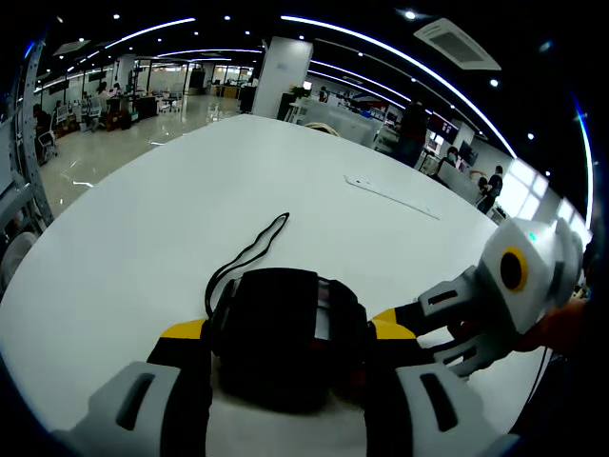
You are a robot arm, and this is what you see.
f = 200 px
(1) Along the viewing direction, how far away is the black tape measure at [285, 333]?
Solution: about 0.07 m
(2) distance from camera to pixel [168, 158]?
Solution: about 0.32 m
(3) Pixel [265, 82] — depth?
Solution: about 3.94 m
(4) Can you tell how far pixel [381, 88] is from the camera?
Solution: about 4.35 m
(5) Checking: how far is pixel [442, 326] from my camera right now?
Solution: about 0.12 m
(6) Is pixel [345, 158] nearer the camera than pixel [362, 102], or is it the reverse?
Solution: pixel [345, 158]
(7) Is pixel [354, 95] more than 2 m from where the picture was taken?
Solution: yes
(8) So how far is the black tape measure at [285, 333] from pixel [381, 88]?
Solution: about 6.48 m
